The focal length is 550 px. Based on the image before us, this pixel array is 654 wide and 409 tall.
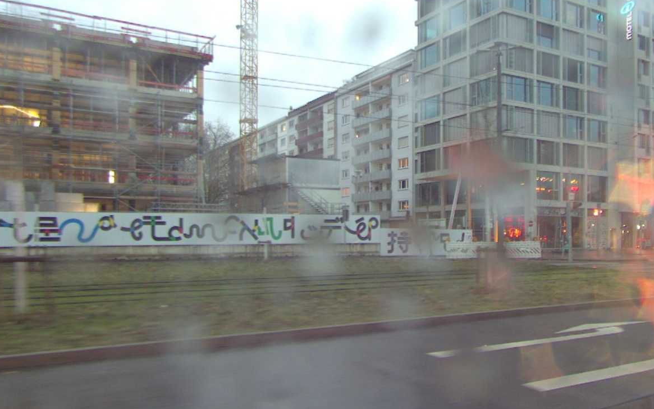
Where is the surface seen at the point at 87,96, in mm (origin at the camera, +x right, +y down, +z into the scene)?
(-19469, -8361, 45538)

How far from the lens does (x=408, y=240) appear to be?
141 ft

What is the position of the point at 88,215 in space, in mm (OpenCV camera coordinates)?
(-14802, 684, 34498)

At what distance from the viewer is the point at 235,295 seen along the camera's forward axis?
12.5 m

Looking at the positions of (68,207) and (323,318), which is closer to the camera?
(323,318)

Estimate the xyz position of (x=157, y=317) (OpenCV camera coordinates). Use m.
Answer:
(-2.65, 1.69, 8.58)

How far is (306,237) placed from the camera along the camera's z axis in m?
39.6

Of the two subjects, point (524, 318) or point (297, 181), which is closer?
point (524, 318)

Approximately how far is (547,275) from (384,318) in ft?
36.6

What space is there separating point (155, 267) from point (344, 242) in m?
20.9

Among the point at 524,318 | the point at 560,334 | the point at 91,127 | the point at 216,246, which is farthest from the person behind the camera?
the point at 91,127

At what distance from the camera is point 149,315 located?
8.75 meters

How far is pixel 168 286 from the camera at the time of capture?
1452 centimetres

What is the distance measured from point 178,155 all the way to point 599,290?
43.9m

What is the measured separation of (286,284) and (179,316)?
670 centimetres

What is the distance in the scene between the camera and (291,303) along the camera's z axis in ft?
35.3

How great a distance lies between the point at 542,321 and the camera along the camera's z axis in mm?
8463

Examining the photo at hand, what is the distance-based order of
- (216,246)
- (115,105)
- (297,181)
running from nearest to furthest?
(216,246)
(115,105)
(297,181)

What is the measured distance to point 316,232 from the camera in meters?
39.8

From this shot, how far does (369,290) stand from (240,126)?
191 ft

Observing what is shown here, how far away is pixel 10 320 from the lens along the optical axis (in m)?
8.19

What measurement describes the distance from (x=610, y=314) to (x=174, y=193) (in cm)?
3840

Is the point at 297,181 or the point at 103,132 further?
the point at 297,181
